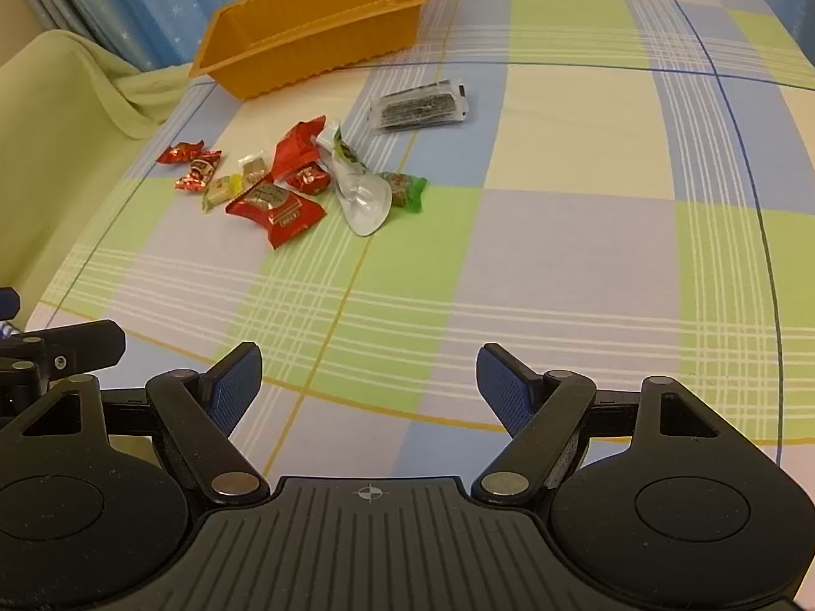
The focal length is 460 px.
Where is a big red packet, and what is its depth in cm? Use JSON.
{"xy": [277, 209], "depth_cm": 34.5}
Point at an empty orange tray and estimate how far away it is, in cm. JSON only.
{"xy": [310, 53], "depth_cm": 46.2}
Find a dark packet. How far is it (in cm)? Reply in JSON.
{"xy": [420, 108], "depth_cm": 38.6}
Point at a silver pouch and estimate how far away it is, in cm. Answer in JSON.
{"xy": [362, 191], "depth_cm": 34.4}
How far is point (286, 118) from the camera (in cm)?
46.8
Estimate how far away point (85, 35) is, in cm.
115.8
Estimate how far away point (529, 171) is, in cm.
33.6
